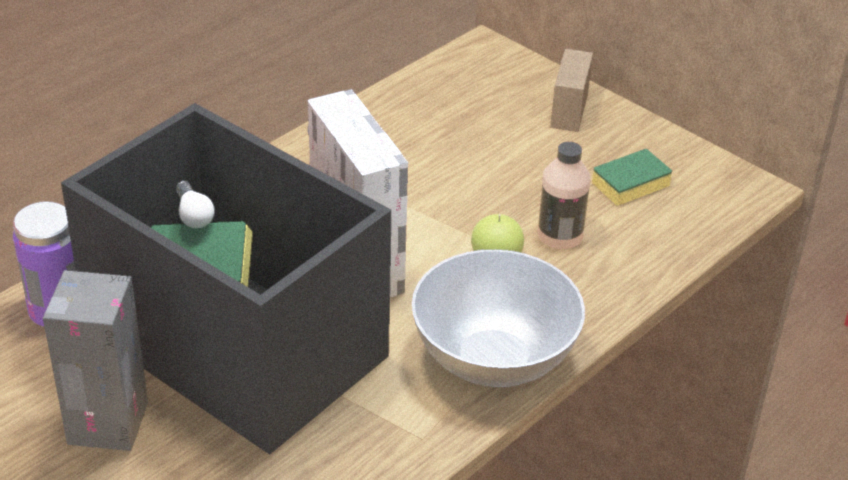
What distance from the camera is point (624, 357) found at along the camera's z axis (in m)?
2.398

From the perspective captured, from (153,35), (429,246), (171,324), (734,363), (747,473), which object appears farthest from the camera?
(153,35)

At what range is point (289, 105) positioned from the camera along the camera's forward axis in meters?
3.677

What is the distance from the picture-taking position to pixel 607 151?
2.024 metres

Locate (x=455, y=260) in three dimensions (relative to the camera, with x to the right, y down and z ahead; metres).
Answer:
(0.037, 0.024, 1.725)

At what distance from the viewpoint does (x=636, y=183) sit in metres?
1.926

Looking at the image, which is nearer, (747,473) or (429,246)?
(429,246)

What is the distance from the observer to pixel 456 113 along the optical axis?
208.4 cm

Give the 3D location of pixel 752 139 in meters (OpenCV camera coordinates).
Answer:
(0.447, -0.137, 1.991)

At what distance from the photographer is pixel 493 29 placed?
2253 mm

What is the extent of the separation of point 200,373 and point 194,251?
0.143 meters

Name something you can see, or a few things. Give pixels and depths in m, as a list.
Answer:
- box [571, 90]: 2.015 m
- bulb [194, 206]: 1.627 m

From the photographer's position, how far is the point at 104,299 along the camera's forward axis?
1490mm

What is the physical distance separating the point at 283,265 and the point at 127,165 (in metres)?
0.222

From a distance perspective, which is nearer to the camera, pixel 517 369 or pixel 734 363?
pixel 517 369

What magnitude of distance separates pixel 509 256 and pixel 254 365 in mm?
373

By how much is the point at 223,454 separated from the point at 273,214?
11.29 inches

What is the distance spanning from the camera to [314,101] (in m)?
1.745
